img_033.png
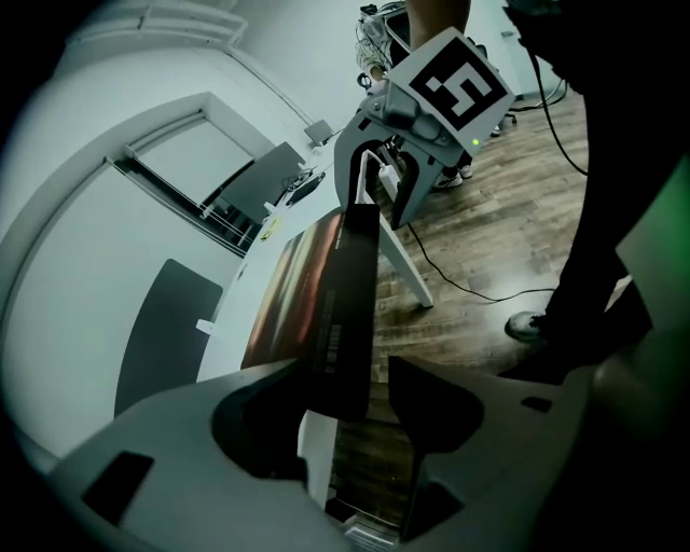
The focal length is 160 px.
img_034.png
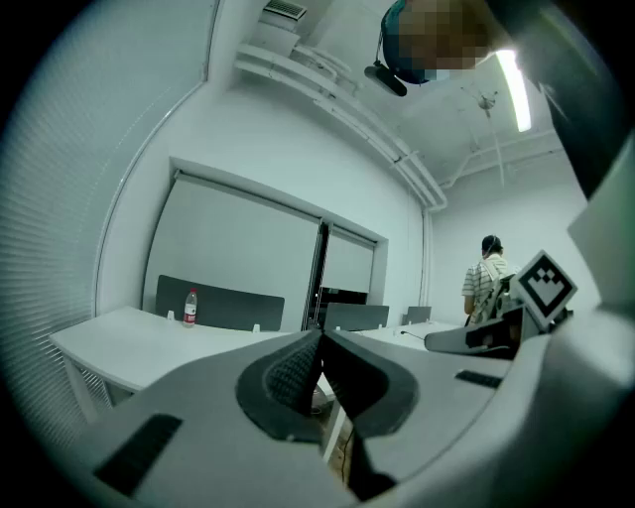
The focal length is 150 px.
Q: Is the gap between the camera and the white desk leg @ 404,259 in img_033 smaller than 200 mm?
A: No
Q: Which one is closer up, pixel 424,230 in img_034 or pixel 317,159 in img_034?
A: pixel 317,159 in img_034
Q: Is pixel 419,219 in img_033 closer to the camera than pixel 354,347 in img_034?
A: No
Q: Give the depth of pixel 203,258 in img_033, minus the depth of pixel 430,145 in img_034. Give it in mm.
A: -1285
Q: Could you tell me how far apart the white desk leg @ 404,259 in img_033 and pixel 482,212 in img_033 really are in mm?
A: 866
